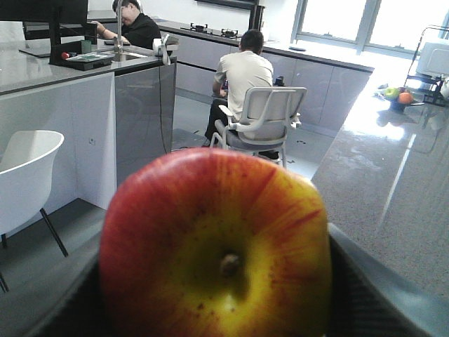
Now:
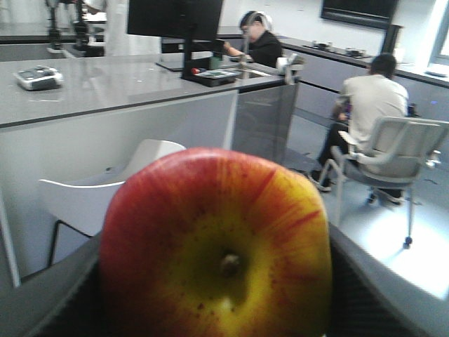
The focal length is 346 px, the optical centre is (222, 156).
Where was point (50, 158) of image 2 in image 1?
out of view
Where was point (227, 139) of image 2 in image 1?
[110, 123]
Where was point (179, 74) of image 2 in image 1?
[48, 59]
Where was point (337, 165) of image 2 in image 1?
[221, 137]
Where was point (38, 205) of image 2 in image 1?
out of view
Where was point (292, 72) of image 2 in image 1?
[168, 52]
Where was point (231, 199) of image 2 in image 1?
moved
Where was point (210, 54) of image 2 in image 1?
[82, 38]
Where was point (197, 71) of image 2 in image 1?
[68, 56]
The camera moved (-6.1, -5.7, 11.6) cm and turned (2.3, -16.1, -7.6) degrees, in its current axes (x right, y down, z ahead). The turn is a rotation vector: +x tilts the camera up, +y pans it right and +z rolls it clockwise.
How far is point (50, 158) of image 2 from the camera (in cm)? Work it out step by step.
Same point in image 1: out of view, so can't triangulate
Depth by eye ≈ 132.5 cm
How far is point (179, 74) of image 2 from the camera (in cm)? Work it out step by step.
Same point in image 1: (48, 59)
Lens distortion: small
Without the rotation = (48, 59) rotated by (-2.3, 16.1, 7.6) degrees = (170, 68)
Disparity in x = 170 - 179 = -9 px, too small to triangulate
Depth by eye ≈ 192.5 cm
